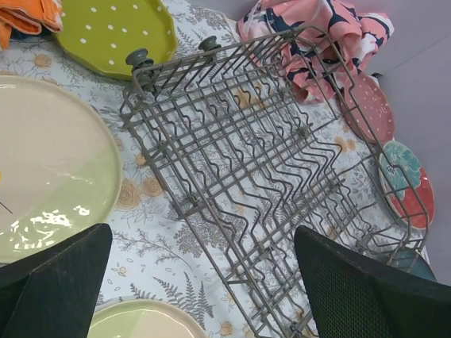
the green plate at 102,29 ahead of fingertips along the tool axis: 14.4 in
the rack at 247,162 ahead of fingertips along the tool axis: 11.3 in
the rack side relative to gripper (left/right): right
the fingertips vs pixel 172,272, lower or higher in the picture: higher
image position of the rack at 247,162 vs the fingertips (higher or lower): higher
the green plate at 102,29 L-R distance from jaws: left by 5.5 in
